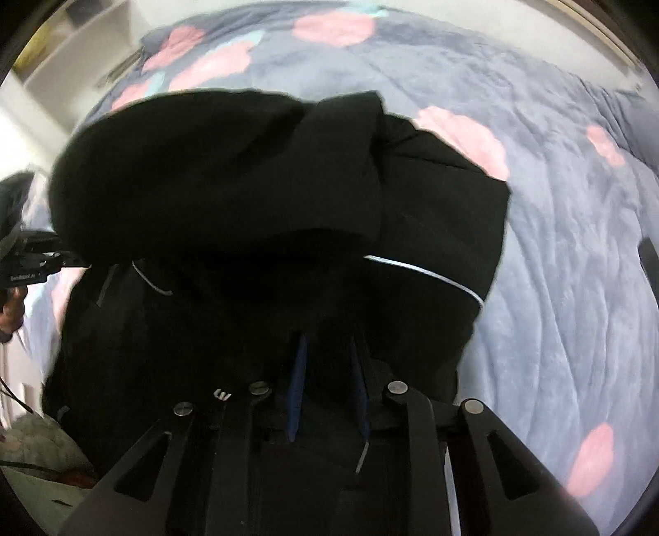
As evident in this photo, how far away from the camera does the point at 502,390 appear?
0.178 meters

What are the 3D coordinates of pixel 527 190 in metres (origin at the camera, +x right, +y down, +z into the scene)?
(0.252, -0.107, 0.236)

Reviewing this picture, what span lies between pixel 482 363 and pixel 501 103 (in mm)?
407

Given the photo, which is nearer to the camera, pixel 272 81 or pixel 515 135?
pixel 515 135

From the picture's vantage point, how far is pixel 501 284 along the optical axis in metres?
0.214

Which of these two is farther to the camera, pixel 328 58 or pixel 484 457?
pixel 328 58

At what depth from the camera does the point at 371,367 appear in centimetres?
8.5

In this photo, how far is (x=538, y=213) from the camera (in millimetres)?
227

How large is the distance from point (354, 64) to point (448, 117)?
0.645ft

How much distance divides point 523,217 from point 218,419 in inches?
12.99

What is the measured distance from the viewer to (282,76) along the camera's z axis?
0.339 m

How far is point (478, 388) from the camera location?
0.183 meters

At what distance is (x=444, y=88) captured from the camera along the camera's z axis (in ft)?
0.966

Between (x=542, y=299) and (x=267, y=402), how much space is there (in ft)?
0.928

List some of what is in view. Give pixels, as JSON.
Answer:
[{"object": "garment", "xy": [230, 194]}]

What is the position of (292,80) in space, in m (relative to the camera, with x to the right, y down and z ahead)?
(-0.062, -0.324, 0.330)

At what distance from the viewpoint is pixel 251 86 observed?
0.341 meters

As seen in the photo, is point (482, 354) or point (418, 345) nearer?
point (418, 345)
